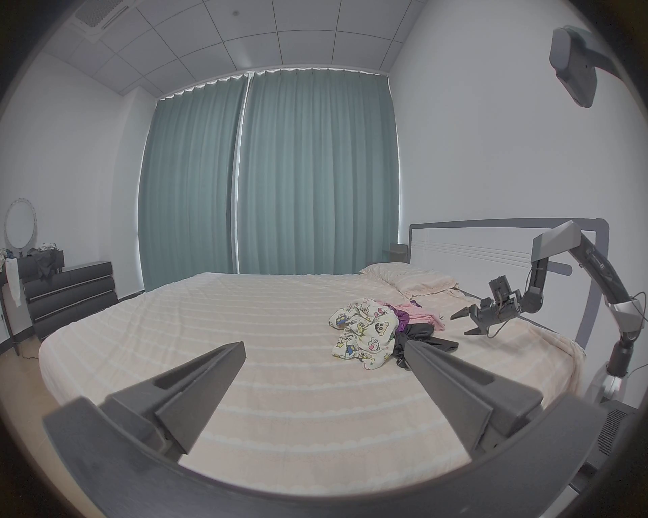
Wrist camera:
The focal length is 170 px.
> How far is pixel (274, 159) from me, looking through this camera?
The camera is 1683 mm from pixel (274, 159).
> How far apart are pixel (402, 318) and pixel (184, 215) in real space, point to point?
Approximately 2339 mm.
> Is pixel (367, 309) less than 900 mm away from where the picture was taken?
Yes.
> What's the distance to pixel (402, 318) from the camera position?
Roughly 560 mm.
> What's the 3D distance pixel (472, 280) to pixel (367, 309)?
Roughly 739 mm in a straight line.
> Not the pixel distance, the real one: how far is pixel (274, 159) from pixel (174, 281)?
Around 1914 mm.
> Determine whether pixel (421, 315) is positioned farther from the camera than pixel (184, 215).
No.
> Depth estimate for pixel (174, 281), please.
About 1791 mm.
